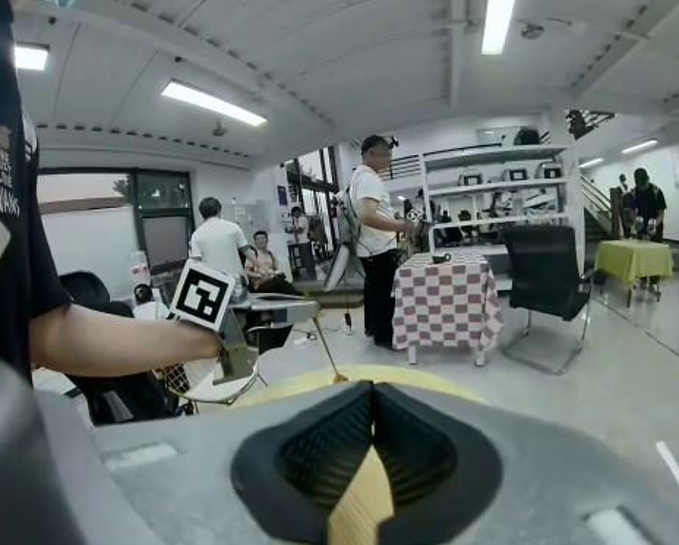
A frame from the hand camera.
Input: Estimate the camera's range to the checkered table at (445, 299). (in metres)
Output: 1.376 metres
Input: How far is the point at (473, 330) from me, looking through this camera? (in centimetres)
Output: 132.6 centimetres
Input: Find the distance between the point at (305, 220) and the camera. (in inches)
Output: 201.8 inches
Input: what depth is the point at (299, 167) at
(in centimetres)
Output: 577.9 centimetres
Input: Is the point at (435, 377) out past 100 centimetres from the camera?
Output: Nope
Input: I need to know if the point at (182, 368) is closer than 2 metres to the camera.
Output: Yep
